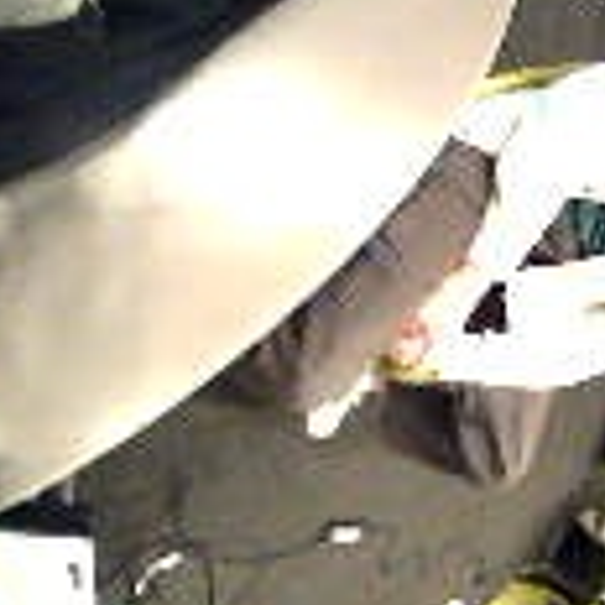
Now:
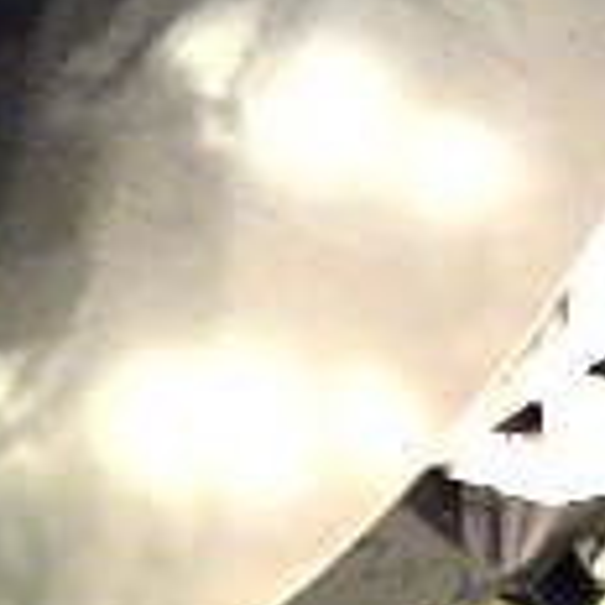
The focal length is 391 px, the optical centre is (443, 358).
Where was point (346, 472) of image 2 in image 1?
[381, 164]
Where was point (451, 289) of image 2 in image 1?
[419, 82]
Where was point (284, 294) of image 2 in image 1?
[354, 67]
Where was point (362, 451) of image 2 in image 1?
[388, 153]
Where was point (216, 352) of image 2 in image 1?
[329, 82]
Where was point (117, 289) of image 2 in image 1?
[296, 50]
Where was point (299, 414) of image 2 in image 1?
[360, 122]
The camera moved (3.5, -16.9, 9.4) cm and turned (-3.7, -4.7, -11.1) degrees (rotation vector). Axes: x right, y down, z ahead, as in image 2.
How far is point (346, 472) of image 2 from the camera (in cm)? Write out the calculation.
Same point in image 1: (381, 164)
Lens distortion: too large to triangulate
Estimated depth ≈ 11.8 cm
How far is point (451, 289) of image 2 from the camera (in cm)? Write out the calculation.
Same point in image 1: (419, 82)
Lens distortion: too large to triangulate
Estimated depth ≈ 11.2 cm
